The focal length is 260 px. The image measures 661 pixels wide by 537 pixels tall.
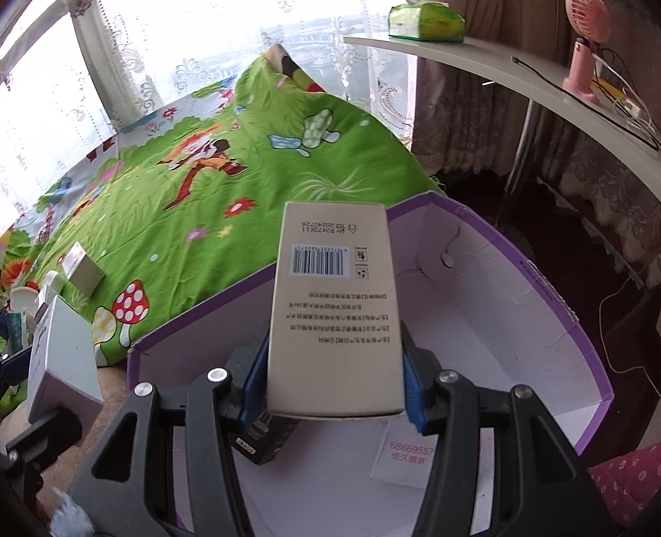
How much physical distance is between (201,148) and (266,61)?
0.18 m

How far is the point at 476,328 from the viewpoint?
240 mm

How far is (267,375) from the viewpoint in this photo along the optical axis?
0.09m

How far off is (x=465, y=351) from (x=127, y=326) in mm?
327

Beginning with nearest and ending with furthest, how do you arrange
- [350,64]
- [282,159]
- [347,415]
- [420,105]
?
[347,415], [282,159], [350,64], [420,105]

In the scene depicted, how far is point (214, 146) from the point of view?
0.36 m

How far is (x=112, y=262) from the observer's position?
24.0 centimetres

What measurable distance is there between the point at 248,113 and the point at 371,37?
0.983 feet

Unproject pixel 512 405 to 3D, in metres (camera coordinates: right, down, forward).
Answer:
(0.055, 0.043, 0.059)

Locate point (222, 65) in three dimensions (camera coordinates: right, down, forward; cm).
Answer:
(-27.9, -51.1, 48.3)

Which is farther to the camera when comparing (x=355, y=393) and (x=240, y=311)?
(x=240, y=311)

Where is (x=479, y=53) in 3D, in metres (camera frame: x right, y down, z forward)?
(0.247, -0.352, 0.273)

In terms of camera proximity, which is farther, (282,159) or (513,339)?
(282,159)

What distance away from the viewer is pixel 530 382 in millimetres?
181

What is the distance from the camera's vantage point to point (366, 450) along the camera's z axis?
17.7 centimetres

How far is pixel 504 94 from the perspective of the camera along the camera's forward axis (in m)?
0.66

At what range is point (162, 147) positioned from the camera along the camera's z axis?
1.414 feet

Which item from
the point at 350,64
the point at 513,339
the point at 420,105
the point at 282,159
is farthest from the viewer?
the point at 420,105

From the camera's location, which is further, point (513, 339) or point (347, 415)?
point (513, 339)

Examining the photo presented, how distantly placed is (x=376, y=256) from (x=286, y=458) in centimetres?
19.3

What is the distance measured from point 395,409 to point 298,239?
7.8 cm

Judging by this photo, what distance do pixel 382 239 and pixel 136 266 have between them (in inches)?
10.09

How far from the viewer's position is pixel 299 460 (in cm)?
18.1
